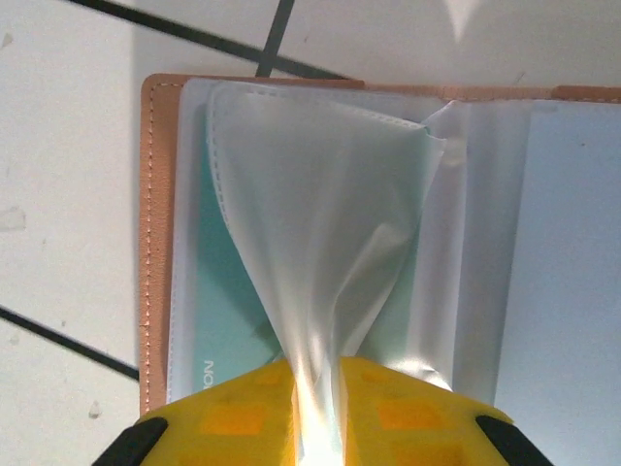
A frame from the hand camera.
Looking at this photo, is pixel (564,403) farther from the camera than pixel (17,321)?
no
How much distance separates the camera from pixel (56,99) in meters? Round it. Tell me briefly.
Roughly 0.11 metres.
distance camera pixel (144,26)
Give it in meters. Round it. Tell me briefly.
Roughly 0.11 metres from the viewpoint.
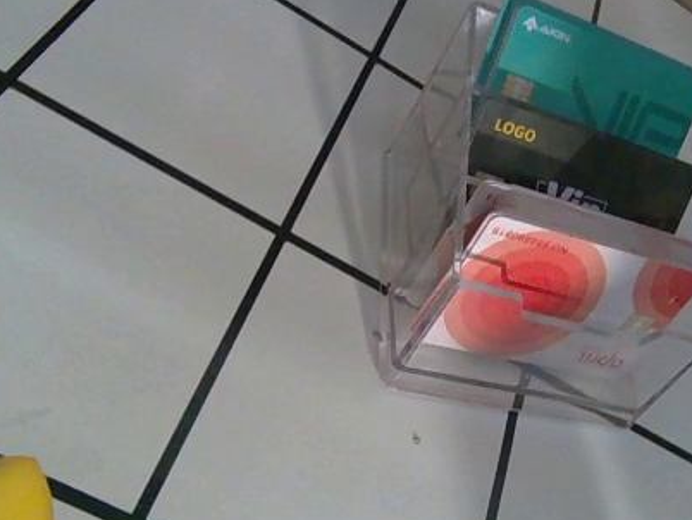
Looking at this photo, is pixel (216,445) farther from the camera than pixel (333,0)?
no
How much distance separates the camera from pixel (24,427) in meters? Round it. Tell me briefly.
Roughly 0.18 metres.
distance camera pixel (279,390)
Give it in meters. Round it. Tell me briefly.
Roughly 0.21 metres from the viewpoint.
